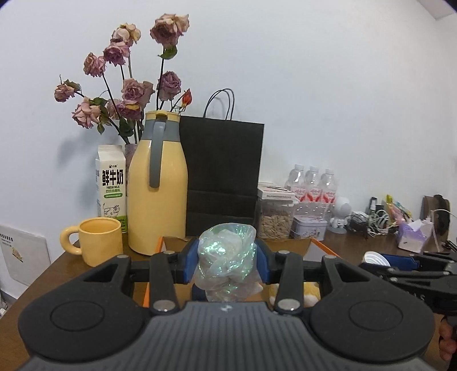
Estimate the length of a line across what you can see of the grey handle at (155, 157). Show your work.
Physical size ≈ 12.7 cm
Opposite edges: (153, 188), (159, 120)
Apparent size = √((159 - 153)² + (188 - 120)²) = 68 px
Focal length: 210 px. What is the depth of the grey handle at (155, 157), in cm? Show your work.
Depth = focal length · physical size / apparent size = 210 · 12.7 / 68 = 39.2 cm
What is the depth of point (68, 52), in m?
0.516
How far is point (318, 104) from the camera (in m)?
0.674
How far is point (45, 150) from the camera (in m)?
0.582
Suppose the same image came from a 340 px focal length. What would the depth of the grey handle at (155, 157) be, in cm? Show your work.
Depth = focal length · physical size / apparent size = 340 · 12.7 / 68 = 63.5 cm
